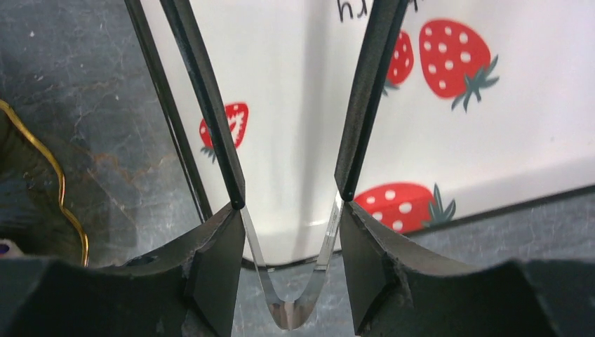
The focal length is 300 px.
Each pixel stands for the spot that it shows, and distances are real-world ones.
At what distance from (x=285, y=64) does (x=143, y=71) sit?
0.314ft

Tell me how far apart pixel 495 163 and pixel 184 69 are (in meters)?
0.23

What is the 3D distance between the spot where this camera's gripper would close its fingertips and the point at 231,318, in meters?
0.06

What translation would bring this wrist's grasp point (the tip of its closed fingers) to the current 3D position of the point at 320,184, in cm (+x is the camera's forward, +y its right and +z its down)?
(7.1, 1.9, -0.6)

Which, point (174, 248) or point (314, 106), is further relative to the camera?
point (314, 106)

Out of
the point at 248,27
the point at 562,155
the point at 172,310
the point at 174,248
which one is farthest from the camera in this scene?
the point at 562,155

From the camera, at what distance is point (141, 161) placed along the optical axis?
0.709 ft

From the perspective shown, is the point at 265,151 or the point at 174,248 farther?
the point at 265,151

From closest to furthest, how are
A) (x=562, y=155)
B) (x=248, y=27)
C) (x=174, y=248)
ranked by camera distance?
(x=174, y=248) → (x=248, y=27) → (x=562, y=155)

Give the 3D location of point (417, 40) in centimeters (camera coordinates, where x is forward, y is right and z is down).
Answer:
(20.1, 8.1, -8.6)

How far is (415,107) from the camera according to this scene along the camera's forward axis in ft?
0.69

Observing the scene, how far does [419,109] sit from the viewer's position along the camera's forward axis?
21.1 cm

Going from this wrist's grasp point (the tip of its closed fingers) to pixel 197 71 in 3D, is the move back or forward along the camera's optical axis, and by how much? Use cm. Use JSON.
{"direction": "back", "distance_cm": 5.1}

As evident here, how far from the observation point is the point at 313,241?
0.23 metres

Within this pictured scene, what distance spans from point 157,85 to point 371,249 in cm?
17.0

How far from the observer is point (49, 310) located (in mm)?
35

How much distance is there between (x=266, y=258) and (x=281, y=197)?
0.05 m

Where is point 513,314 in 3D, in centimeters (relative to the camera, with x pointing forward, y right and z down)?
(3.6, 2.6, 1.7)

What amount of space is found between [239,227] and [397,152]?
0.454 feet

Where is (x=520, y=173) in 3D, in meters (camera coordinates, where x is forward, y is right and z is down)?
(0.224, 0.167, 0.003)

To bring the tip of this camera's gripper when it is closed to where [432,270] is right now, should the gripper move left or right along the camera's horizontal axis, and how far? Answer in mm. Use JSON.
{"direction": "right", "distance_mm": 30}

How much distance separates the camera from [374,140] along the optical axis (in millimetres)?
215

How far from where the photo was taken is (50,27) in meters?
0.19

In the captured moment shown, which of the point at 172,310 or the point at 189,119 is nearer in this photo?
the point at 172,310

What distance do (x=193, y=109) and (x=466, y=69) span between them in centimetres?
18.8

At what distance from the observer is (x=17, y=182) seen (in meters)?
0.21

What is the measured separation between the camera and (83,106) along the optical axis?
20.6 centimetres
